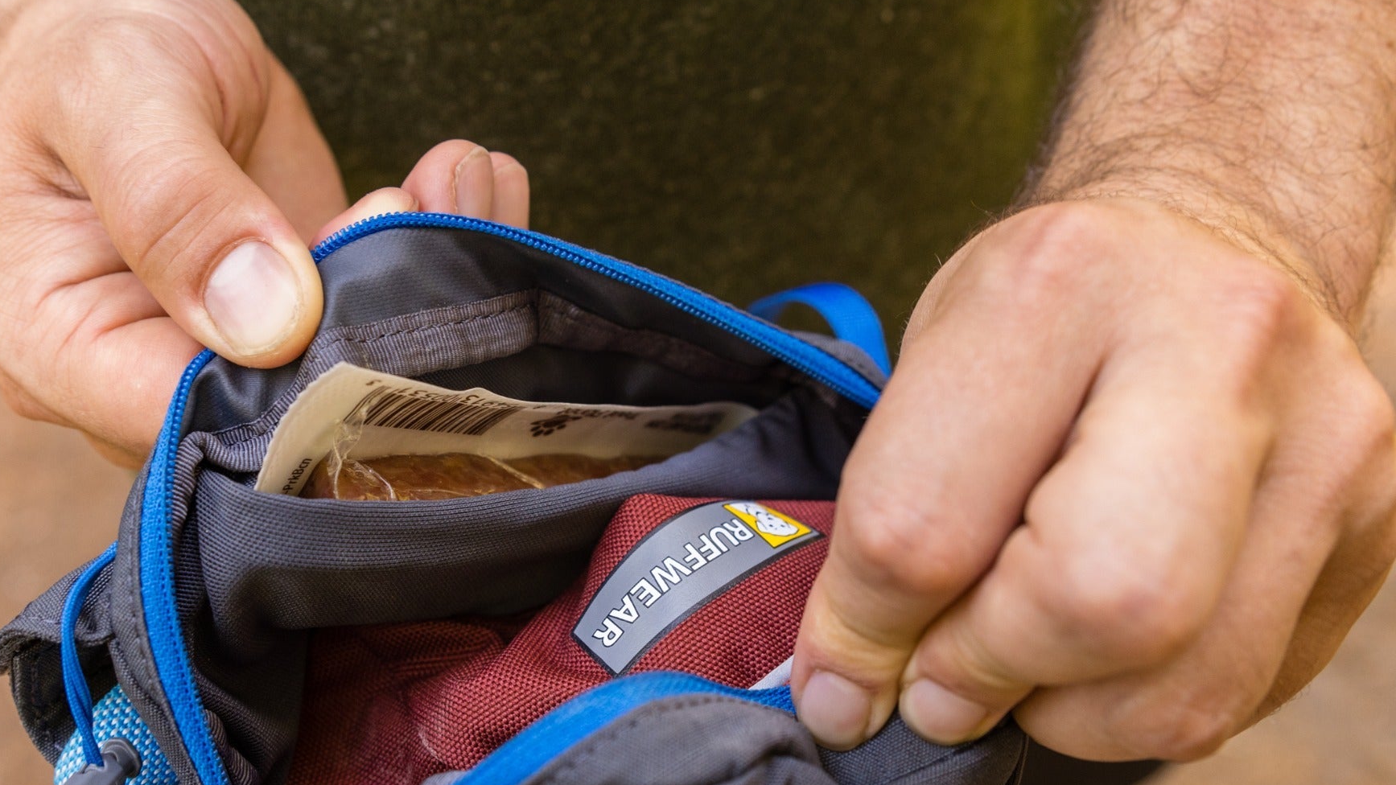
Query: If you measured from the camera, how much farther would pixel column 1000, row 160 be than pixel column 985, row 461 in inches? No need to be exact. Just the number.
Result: 11
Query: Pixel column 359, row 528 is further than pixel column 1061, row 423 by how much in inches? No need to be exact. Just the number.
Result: 2
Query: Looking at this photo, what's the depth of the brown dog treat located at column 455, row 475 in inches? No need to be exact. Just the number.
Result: 18
